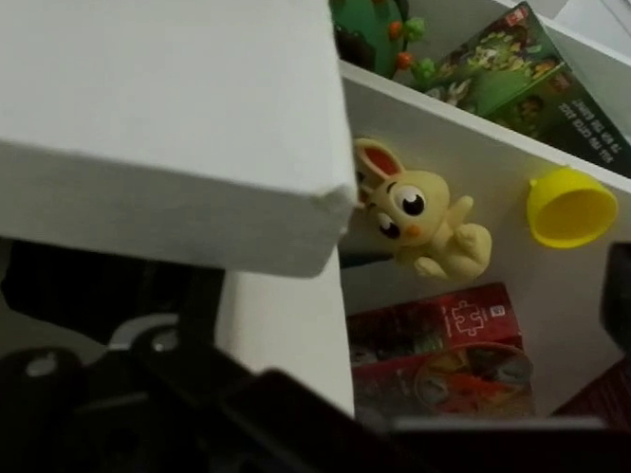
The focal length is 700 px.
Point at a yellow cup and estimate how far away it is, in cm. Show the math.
Position in the image: (569, 209)
Edge pixels: (526, 208), (618, 208)
Apparent size = 618 − 526 = 92 px
Actual size ≈ 6.5 cm
Distance = focal length × actual size / apparent size = 700 × 6.5 / 92 = 49.5 cm
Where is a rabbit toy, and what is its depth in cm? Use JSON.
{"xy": [424, 219], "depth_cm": 46.6}
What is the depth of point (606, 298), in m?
0.162
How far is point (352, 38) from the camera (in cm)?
67.1
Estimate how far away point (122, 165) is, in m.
0.123
